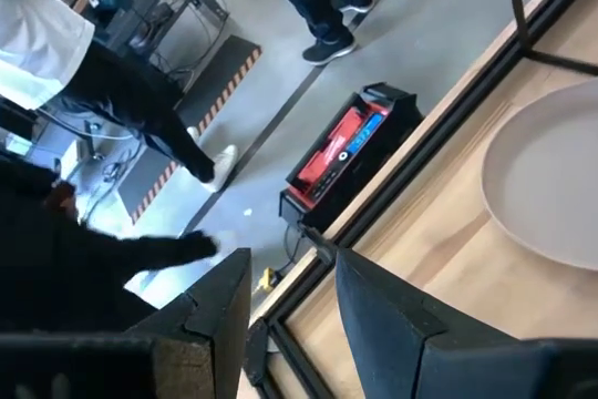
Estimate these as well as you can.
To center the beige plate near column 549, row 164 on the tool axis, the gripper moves 27.2 centimeters to the right and 3.0 centimeters down.
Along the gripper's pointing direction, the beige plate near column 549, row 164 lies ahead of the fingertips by 25.0 centimeters.
